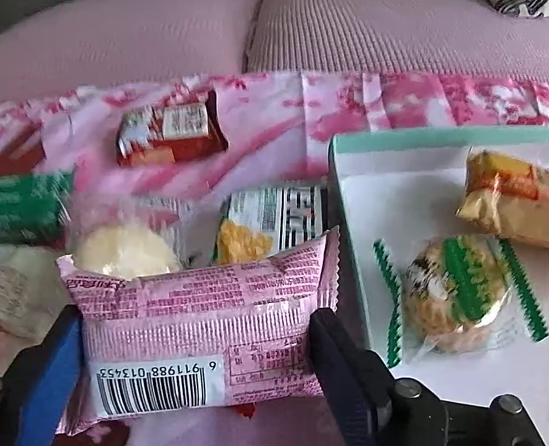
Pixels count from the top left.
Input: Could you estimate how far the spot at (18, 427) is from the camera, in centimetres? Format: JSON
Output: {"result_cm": 5.5}
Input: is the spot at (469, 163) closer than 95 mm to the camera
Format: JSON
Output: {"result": false}
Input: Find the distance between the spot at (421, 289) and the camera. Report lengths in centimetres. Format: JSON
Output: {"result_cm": 15.5}
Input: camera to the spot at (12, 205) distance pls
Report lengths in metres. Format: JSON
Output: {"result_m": 0.203}
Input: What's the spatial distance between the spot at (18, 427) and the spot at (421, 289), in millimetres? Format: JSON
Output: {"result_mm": 151}
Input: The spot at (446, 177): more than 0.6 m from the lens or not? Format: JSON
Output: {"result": false}
